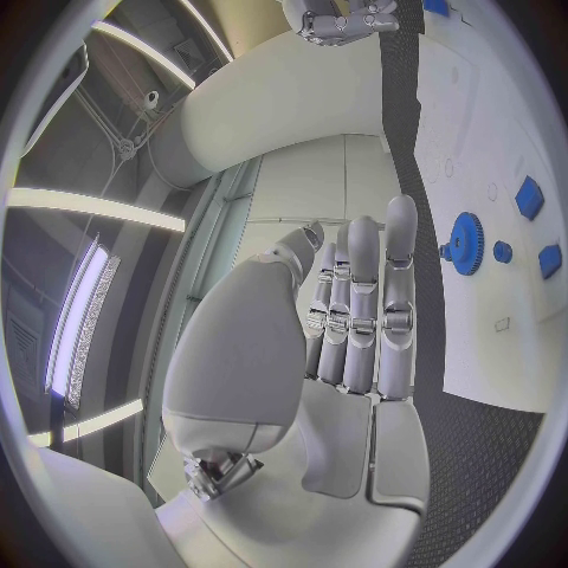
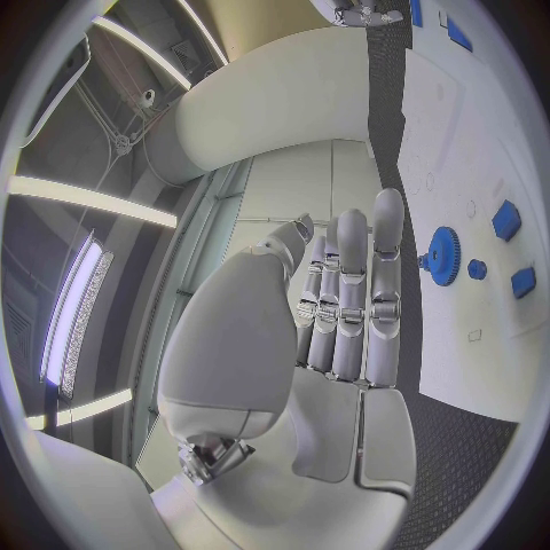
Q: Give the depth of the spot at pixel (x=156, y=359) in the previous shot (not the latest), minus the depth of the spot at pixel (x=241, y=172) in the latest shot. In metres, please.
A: -0.44 meters
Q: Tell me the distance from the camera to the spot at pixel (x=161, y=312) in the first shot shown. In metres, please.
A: roughly 1.49 meters
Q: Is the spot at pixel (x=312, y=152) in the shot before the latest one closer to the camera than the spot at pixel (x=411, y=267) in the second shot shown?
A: no
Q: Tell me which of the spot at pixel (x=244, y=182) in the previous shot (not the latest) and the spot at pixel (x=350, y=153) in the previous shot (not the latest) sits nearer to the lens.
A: the spot at pixel (x=350, y=153) in the previous shot (not the latest)
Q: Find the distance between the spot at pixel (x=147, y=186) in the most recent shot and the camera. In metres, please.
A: roughly 1.39 meters
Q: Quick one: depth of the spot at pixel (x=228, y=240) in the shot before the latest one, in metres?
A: roughly 1.71 meters
